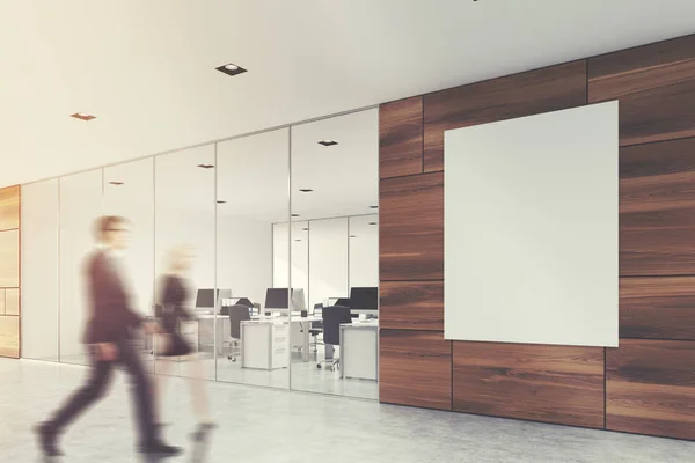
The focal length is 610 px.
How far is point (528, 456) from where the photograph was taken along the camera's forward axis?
470 cm

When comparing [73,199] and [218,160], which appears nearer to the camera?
[218,160]

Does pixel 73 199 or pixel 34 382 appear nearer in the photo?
pixel 34 382

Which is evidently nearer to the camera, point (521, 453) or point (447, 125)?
point (521, 453)

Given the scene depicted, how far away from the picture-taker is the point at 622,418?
17.8ft

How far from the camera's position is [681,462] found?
178 inches

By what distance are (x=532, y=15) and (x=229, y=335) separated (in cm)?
867

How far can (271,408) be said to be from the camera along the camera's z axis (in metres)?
6.81

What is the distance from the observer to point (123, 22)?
4.96 meters

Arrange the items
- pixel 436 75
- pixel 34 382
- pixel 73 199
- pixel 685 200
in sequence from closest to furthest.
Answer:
1. pixel 685 200
2. pixel 436 75
3. pixel 34 382
4. pixel 73 199

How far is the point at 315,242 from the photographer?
1103cm

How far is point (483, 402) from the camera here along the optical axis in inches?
244

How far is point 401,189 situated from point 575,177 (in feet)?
6.37

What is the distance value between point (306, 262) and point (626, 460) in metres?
6.73

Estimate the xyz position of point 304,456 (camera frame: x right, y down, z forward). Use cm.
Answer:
(-34, 177, 475)

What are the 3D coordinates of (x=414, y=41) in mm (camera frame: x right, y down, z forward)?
(592, -1693, 5387)

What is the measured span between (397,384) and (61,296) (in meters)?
8.55

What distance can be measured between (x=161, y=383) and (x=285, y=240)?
295 centimetres

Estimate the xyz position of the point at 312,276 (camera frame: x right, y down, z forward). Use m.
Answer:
(-0.62, 0.79, 10.70)

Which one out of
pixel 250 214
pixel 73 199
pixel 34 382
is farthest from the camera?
pixel 73 199

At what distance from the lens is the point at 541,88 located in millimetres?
6047

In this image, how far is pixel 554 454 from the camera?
4.77 metres

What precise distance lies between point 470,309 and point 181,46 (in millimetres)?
3819
